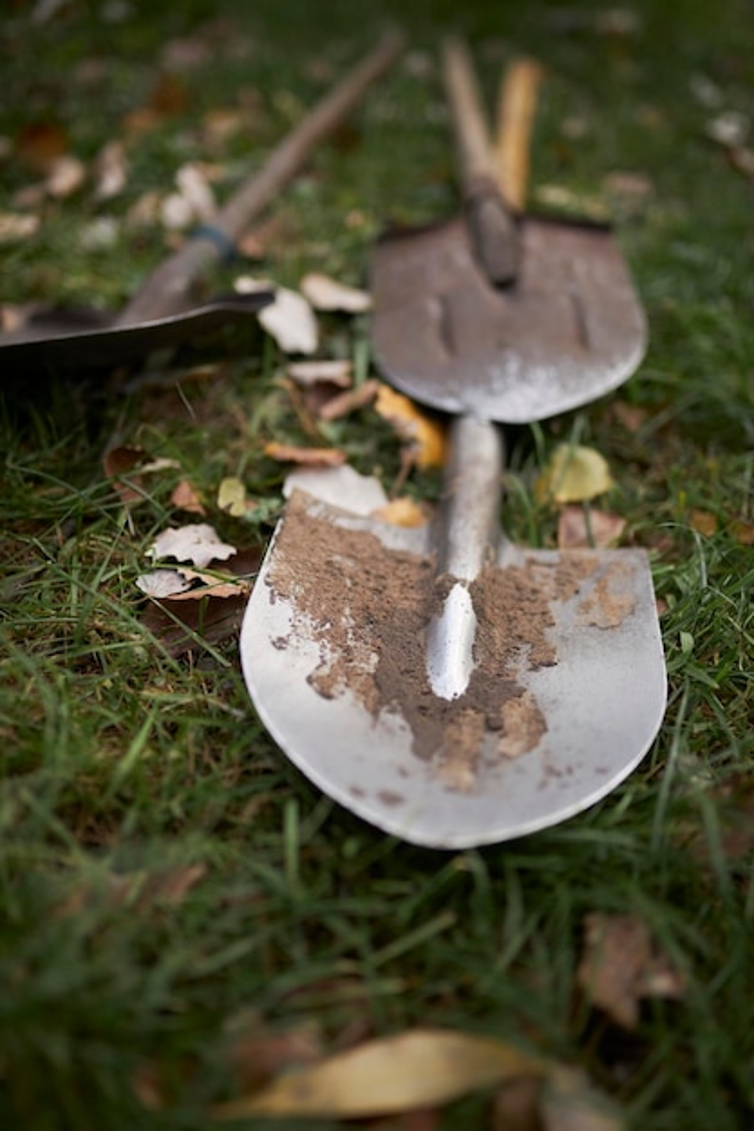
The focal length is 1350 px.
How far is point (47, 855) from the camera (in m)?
0.58
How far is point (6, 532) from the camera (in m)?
0.74
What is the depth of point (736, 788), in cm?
63.1
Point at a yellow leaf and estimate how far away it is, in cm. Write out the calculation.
Location: (389, 1075)
Edges: (216, 1112), (537, 1061)
Size in the image = sqrt((537 - 216)^2 + (1112 - 1061)^2) = 325 px
True size ≈ 13.0 cm
Depth = focal length * true size / size in the image = 1350 * 13.0 / 325 = 54.0 cm
